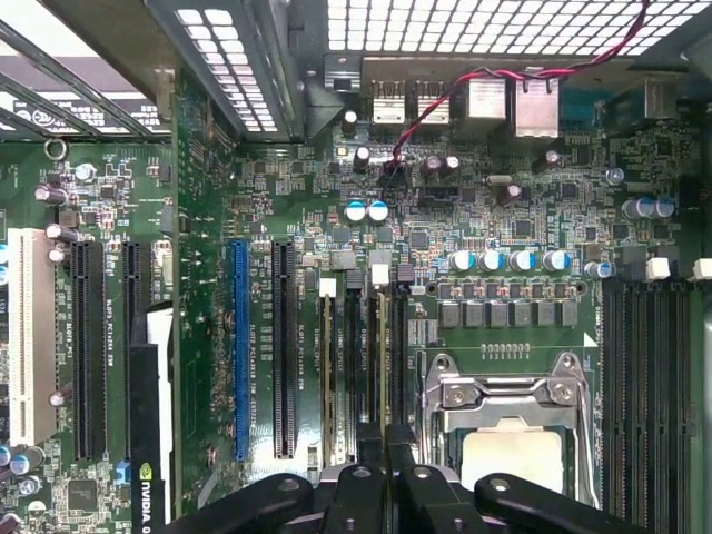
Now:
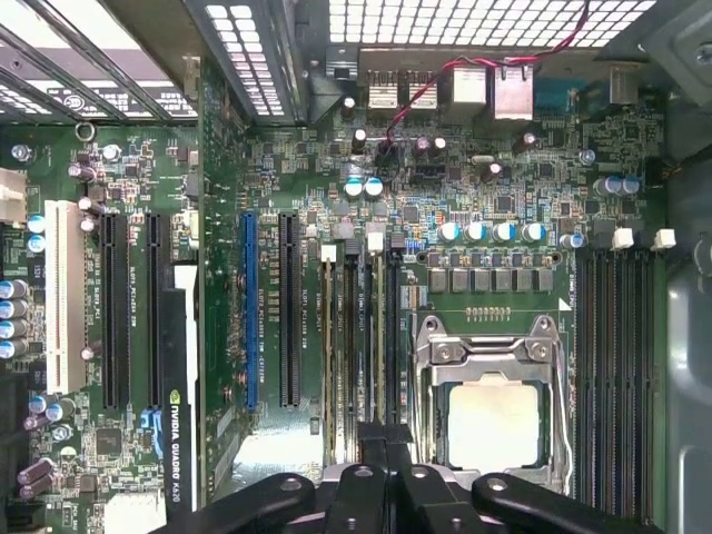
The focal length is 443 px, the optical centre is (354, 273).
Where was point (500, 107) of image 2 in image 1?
[521, 123]
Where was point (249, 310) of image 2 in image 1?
[239, 349]
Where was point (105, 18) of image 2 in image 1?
[54, 24]
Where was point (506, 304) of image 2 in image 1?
[525, 340]
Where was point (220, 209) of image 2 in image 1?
[201, 246]
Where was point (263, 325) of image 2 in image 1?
[254, 364]
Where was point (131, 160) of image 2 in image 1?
[108, 181]
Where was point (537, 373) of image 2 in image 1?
[561, 417]
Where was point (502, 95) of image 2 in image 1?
[524, 109]
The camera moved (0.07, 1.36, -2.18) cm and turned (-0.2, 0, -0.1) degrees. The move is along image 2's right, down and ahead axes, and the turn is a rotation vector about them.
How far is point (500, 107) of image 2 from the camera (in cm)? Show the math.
In image 1: (521, 123)
Lens distortion: small
Without the rotation = (521, 123) rotated by (0.2, 0, 0.1) degrees = (521, 122)
Shift in x = 521 - 500 = 21 px
Pixels from centre = 521 - 354 = 167 px
Depth = (focal length * move right - pixels from centre * move ahead) / shift = (443 * 0.07 - 167 * (-2.18)) / 21 = (31.01 - (-364.06)) / 21 = 395.07 / 21 = 18.8 cm
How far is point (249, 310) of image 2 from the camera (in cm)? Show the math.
In image 1: (239, 349)
Lens distortion: small
Without the rotation = (239, 349) rotated by (0.2, 0, 0.1) degrees = (239, 347)
Shift in y = 347 - 310 = 37 px
Pixels from centre = 347 - 273 = 74 px
Depth = (focal length * move down - pixels from centre * move ahead) / shift = (443 * 1.36 - 74 * (-2.18)) / 37 = (602.48 - (-161.32)) / 37 = 763.8 / 37 = 20.6 cm
